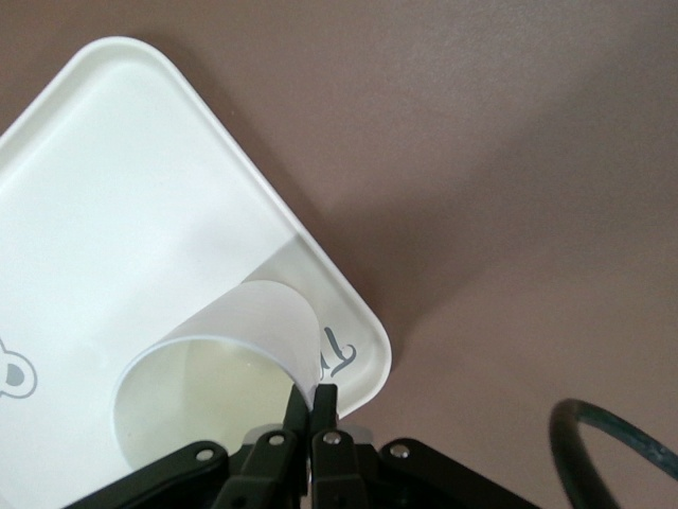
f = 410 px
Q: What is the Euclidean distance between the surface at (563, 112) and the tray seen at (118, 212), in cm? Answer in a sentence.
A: The straight-line distance between the surface at (563, 112) and the tray seen at (118, 212) is 22.3 centimetres.
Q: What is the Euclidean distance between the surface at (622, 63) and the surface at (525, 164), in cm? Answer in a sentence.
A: The straight-line distance between the surface at (622, 63) and the surface at (525, 164) is 5.8 centimetres.
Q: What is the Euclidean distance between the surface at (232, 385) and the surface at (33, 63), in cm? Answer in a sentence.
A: The straight-line distance between the surface at (232, 385) and the surface at (33, 63) is 18.7 centimetres.
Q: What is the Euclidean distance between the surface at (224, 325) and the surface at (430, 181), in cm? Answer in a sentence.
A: The straight-line distance between the surface at (224, 325) and the surface at (430, 181) is 11.7 centimetres.
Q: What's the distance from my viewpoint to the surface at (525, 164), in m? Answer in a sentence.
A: Looking through the camera, the surface at (525, 164) is about 0.193 metres away.
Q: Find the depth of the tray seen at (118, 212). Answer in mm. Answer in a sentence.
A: The tray seen at (118, 212) appears at a camera distance of 212 millimetres.
